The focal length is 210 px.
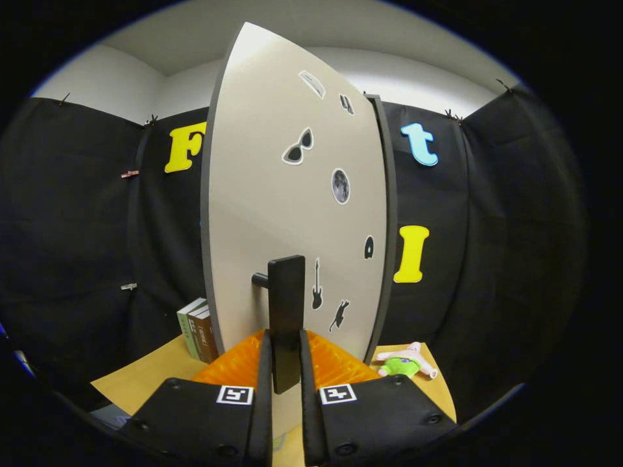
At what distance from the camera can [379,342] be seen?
903 mm

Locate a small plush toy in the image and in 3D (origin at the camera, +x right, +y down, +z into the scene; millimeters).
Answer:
(405,363), at (286, 419, 458)

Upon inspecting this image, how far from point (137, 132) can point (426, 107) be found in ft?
5.14

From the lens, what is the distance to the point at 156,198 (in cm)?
81.1

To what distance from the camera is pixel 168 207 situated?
2.669 ft

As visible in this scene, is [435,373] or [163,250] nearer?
[435,373]

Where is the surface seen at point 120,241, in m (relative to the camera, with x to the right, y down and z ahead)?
(-0.925, 0.033, 0.728)

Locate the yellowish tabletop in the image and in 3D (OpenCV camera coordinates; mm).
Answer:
(152, 373), at (-489, 512, 379)

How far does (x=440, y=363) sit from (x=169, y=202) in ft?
5.54

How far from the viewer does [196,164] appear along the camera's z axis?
2.581 feet

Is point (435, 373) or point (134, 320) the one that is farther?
point (134, 320)

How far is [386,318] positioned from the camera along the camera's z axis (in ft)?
2.93

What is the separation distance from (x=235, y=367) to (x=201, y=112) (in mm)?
1123

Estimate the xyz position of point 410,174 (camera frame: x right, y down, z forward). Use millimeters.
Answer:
(441, -300, 836)

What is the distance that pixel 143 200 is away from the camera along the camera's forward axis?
0.81m

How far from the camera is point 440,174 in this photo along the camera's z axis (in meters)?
0.82

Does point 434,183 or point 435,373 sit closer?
point 435,373

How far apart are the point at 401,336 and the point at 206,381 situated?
110.7cm

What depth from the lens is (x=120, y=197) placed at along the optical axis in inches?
28.33

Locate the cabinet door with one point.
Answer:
(281, 214)
